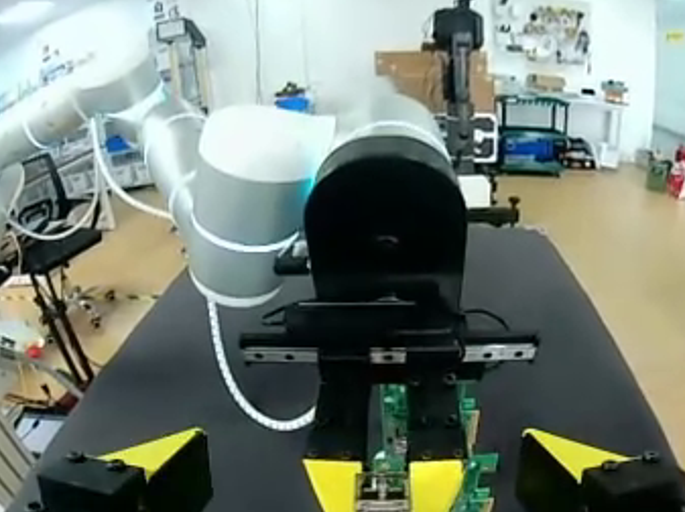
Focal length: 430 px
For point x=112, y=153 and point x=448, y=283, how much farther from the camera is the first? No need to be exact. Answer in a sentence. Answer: It's 4.0 m deeper.
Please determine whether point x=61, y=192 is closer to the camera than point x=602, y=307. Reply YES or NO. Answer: NO
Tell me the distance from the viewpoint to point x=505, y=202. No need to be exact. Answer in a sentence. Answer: I'd say 3.0 m.
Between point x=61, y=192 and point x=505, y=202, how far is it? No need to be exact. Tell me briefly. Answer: Roughly 2.9 m in a straight line.
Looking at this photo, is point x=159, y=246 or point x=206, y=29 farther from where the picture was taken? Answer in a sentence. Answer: Point x=206, y=29 lies farther out.
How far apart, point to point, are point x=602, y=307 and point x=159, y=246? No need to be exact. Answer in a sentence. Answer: They're about 2.8 m apart.
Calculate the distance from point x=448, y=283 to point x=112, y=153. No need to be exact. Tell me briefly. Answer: Best guess: 4.9 m.
